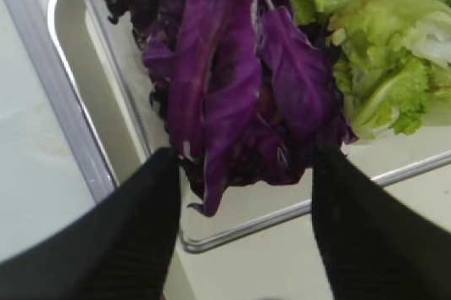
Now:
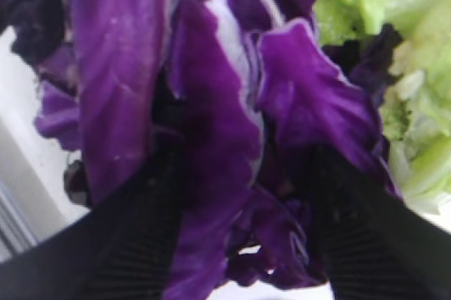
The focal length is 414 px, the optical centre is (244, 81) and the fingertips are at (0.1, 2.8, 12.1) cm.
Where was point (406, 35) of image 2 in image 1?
[336, 12]
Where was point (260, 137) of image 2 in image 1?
[260, 75]
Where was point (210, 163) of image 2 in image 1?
[232, 91]
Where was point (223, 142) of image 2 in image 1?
[240, 78]
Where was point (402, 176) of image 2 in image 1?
[350, 114]
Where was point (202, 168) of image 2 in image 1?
[228, 94]
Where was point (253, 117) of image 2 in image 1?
[257, 61]
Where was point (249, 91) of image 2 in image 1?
[257, 45]
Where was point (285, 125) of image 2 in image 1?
[276, 74]
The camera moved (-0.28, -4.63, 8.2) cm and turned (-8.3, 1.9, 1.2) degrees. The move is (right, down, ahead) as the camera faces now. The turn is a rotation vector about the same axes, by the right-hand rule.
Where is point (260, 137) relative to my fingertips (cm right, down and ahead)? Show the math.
Match in image 1: (260, 75)
Lens distortion: small
With the camera's turn undone = (260, 75) rotated by (8.3, -1.9, -1.2) degrees = (246, 14)
Shift in y = 14 - 137 = -123 px
Pixels from centre = 14 - 81 = -67 px
Depth = (focal length * move down - pixels from centre * move ahead) / shift = (414 * (-4.63) - (-67) * 8.2) / (-123) = (-1916.82 - (-549.4)) / (-123) = -1367.42 / (-123) = 11.1 cm
Right of the camera = (x - centre x) * depth / focal length = (260 - 244) * 11.1 / 414 = 0.4 cm
Down from the camera = (y - centre y) * depth / focal length = (137 - 81) * 11.1 / 414 = 1.5 cm
Offset = (right, down, depth) - fingertips = (0.4, 1.5, 11.1) - (0.1, 2.8, 12.1) = (0.3, -1.3, -1.0) cm
Between the fingers? maybe
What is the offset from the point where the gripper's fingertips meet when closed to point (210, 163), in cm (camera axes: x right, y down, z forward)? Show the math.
Match in image 1: (232, 91)
Lens distortion: small
With the camera's turn undone = (232, 91) rotated by (8.3, -1.9, -1.2) degrees = (218, 31)
Shift in y = 31 - 163 = -132 px
Pixels from centre = 31 - 81 = -50 px
Depth = (focal length * move down - pixels from centre * move ahead) / shift = (414 * (-4.63) - (-50) * 8.2) / (-132) = (-1916.82 - (-410)) / (-132) = -1506.82 / (-132) = 11.4 cm
Right of the camera = (x - centre x) * depth / focal length = (210 - 244) * 11.4 / 414 = -0.9 cm
Down from the camera = (y - centre y) * depth / focal length = (163 - 81) * 11.4 / 414 = 2.3 cm
Offset = (right, down, depth) - fingertips = (-0.9, 2.3, 11.4) - (0.1, 2.8, 12.1) = (-1.0, -0.5, -0.7) cm
Between the fingers? yes
